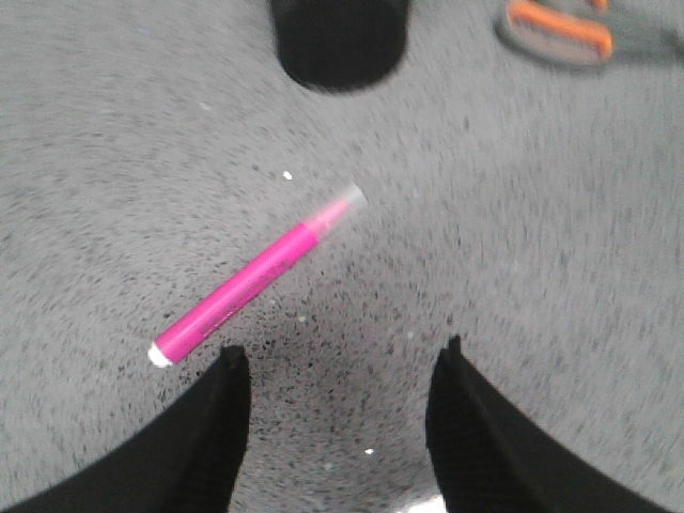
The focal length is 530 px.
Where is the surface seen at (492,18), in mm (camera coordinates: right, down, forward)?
(94, -136, 334)

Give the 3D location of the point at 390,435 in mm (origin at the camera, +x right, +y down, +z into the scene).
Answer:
(23, 95, 252)

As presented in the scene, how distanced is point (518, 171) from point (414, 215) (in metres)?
0.065

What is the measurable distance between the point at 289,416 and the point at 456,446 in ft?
0.569

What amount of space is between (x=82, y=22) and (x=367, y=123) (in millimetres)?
196

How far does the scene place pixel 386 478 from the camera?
0.246m

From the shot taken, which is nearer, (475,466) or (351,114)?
(475,466)

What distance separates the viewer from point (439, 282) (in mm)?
276

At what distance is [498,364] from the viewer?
0.857ft

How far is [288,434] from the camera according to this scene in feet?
0.830

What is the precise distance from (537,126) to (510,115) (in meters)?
0.016

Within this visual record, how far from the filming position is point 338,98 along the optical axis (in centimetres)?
31.5

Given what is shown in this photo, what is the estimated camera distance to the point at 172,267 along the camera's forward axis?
0.927 feet

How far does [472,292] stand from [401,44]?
150mm

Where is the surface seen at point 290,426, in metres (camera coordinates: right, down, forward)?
(-0.025, 0.092, 0.254)

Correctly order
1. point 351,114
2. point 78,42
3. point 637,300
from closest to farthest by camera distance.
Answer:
point 637,300 → point 351,114 → point 78,42

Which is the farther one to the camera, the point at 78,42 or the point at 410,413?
the point at 78,42

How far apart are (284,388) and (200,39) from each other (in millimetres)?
221

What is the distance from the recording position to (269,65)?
325 mm

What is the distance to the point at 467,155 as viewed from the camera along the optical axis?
0.301 m

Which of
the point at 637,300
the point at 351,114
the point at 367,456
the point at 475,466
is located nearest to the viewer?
the point at 475,466

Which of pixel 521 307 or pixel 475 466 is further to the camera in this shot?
pixel 521 307

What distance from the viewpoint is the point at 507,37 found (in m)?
0.328
